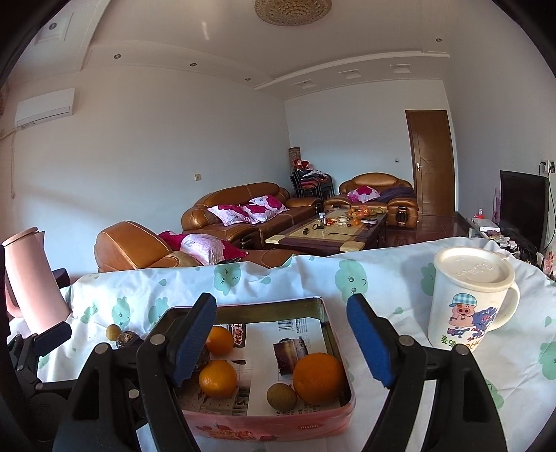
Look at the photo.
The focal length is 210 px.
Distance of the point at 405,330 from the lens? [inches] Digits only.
8.2
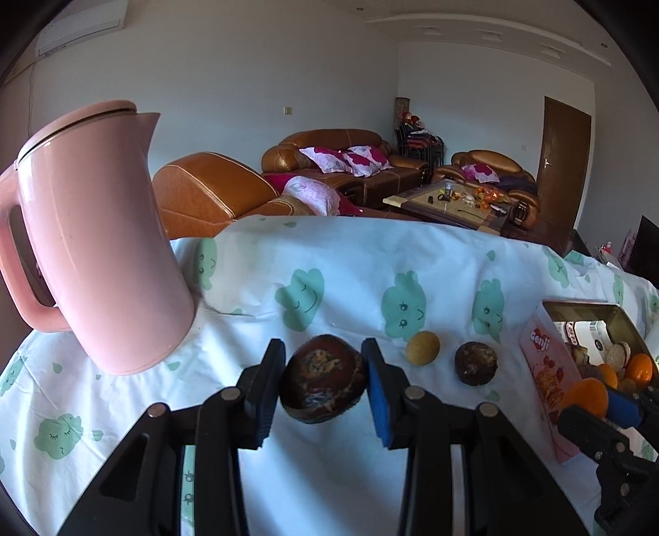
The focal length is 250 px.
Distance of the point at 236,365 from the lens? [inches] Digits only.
6.8
